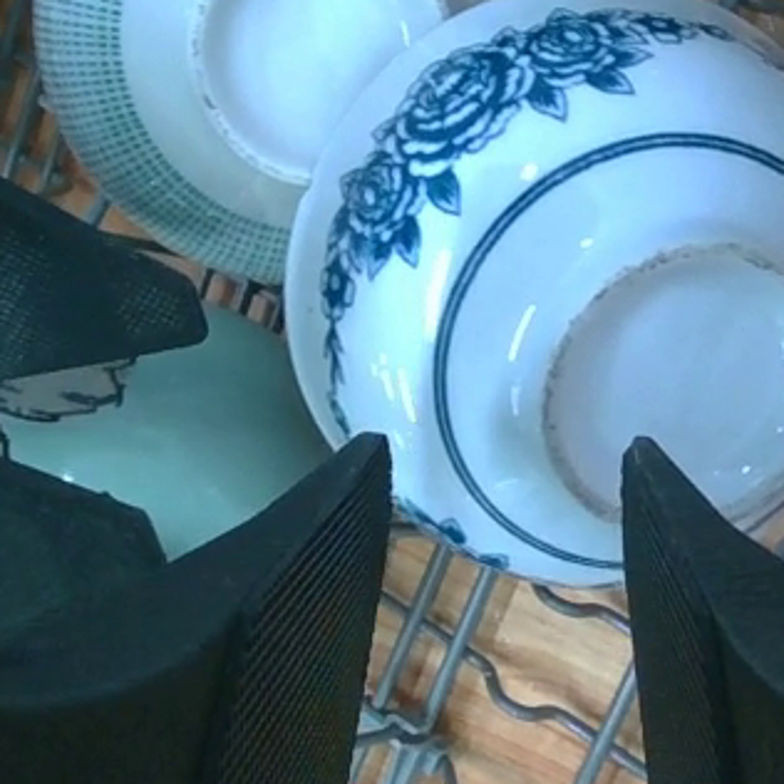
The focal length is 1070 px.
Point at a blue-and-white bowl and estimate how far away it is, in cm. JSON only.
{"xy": [589, 264], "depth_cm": 15.6}
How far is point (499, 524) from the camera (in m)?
0.18
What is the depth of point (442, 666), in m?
0.27
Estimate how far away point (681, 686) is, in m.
0.08
